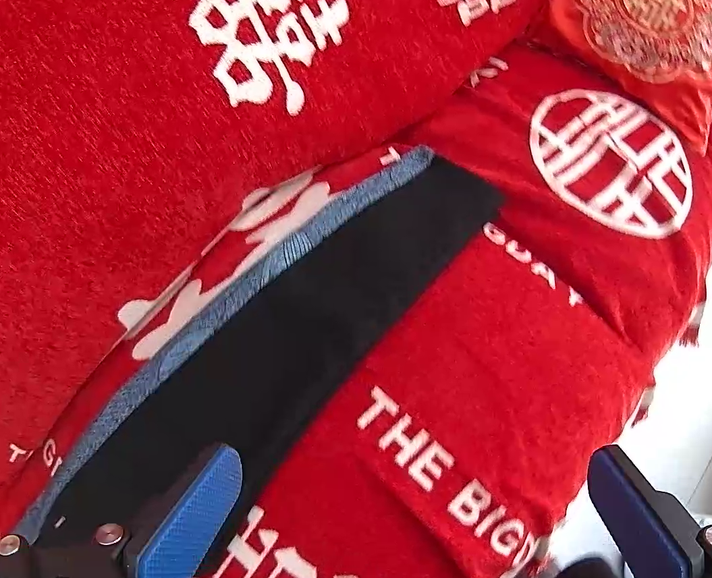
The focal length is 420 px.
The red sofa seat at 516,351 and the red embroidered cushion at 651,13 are 62.8 centimeters apart.
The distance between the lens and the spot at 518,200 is 51.0 centimeters.
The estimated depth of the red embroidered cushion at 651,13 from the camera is 45.1 centimeters.
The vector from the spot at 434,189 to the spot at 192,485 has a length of 48.1 centimeters.
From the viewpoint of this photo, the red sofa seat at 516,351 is 41.5 centimeters away.
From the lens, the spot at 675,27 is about 43.3 centimeters away.
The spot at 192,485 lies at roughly 9.0 centimeters from the camera.
